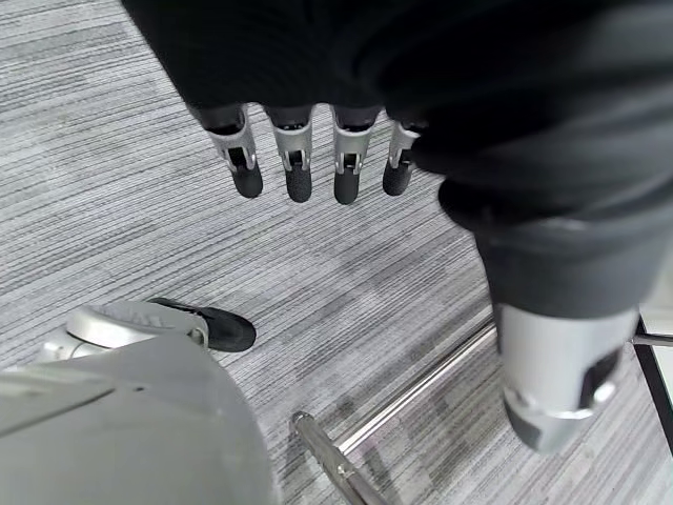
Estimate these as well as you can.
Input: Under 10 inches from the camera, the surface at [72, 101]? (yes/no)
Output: no
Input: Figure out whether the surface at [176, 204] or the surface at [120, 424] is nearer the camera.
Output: the surface at [120, 424]
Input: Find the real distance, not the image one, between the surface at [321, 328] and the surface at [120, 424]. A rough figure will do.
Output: 20 inches
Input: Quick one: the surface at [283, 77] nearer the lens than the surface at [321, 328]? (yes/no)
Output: yes
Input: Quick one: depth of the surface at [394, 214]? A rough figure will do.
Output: 28 inches
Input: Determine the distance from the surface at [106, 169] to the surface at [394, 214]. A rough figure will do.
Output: 21 inches
